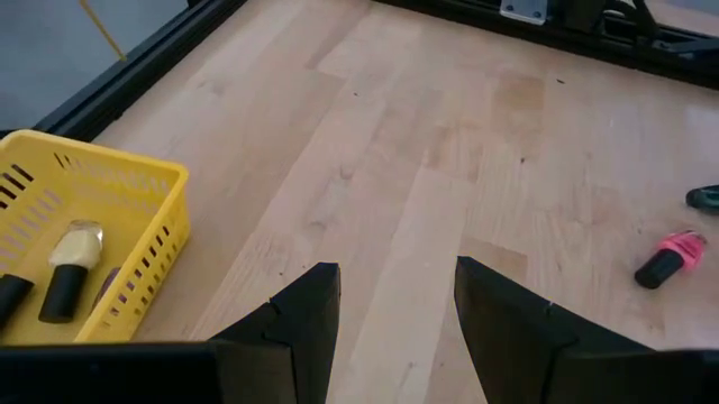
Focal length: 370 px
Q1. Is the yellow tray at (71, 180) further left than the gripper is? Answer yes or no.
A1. yes

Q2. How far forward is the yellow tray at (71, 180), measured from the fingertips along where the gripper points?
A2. 12.8 centimeters

